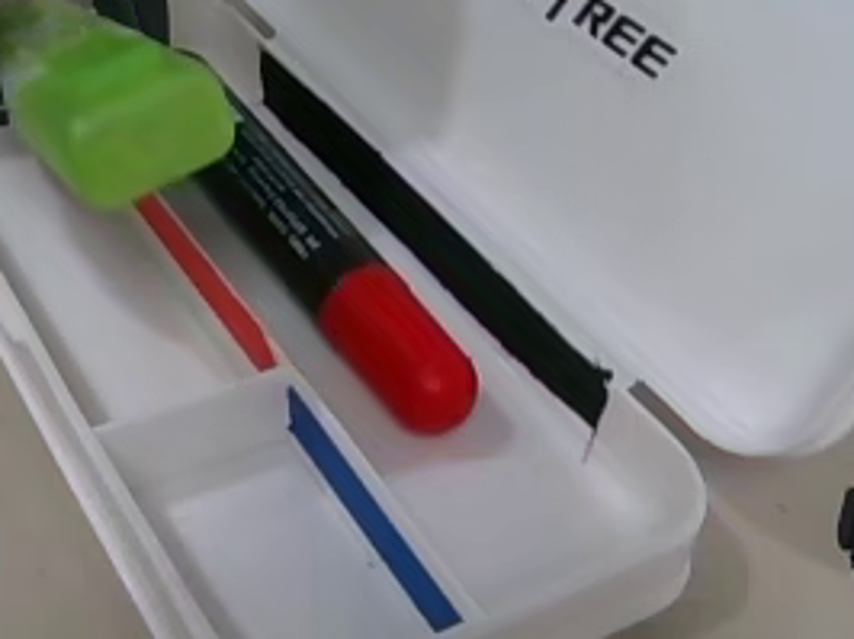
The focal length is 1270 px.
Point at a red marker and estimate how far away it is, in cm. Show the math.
Location: (341, 297)
Edge pixels: (302, 297), (365, 242)
Apparent size = sqrt((365 - 302)^2 + (297 - 242)^2) = 84 px
Real size ≈ 1.6 cm
Depth = focal length * real size / apparent size = 1270 * 1.6 / 84 = 24.2 cm
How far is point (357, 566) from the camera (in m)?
0.200
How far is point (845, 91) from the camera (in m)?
0.198
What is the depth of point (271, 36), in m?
0.328
